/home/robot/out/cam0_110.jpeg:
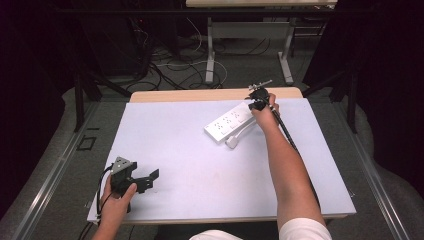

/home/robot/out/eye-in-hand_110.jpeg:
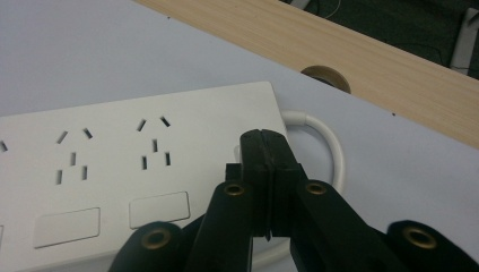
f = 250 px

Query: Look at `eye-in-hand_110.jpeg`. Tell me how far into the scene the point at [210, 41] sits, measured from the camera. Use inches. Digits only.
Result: 8.2
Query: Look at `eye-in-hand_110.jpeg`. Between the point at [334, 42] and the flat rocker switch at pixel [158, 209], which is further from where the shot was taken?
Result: point at [334, 42]
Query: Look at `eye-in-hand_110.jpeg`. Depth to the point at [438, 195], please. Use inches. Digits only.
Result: 6.3
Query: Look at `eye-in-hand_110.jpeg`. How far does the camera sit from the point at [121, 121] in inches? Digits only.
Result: 5.7
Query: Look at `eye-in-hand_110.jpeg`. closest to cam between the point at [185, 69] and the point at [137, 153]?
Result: point at [137, 153]
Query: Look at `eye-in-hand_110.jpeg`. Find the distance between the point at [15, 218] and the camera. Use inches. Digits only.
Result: 4.7
